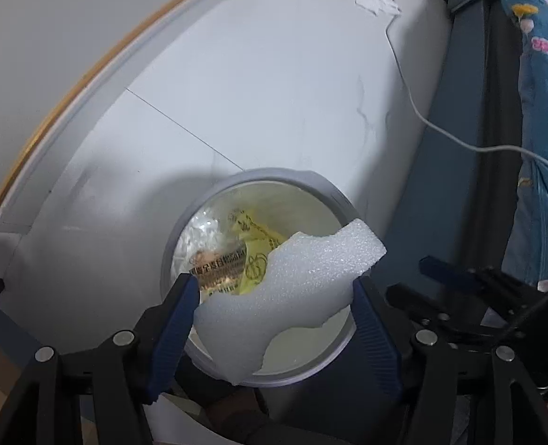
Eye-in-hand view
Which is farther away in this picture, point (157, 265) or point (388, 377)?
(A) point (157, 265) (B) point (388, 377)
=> A
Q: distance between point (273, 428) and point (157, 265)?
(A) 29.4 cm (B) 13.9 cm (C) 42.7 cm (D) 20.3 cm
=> A
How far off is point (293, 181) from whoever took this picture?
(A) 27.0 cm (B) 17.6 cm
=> A
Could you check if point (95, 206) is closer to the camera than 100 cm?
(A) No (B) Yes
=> B
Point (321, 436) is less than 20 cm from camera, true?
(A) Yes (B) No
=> B
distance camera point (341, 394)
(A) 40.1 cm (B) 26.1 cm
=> A
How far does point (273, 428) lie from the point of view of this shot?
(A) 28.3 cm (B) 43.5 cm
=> A
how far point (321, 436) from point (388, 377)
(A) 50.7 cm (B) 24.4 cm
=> B
